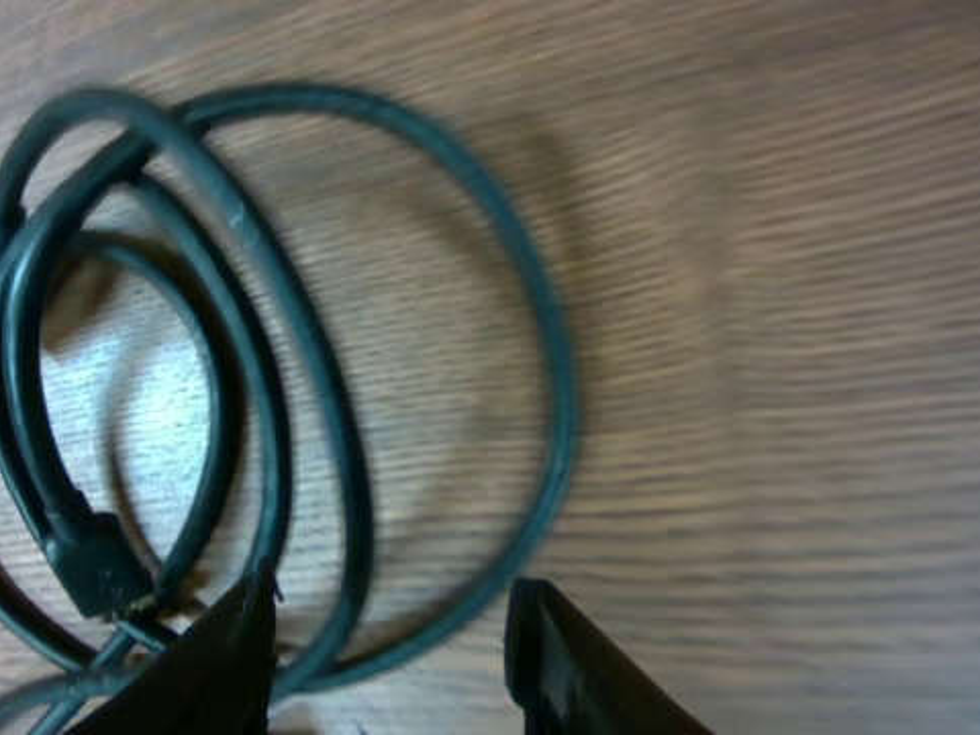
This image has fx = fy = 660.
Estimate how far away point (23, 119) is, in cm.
17.3
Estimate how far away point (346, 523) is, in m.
0.135
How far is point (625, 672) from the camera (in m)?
0.066
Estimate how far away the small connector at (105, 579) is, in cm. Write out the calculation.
Physical span ≈ 2.0 cm
Edge pixels: (80, 535), (126, 615)
Span in the image = sqrt((126 - 80)^2 + (615 - 535)^2) = 92 px
Depth = focal length * physical span / span in the image = 660 * 2.0 / 92 = 14.3 cm
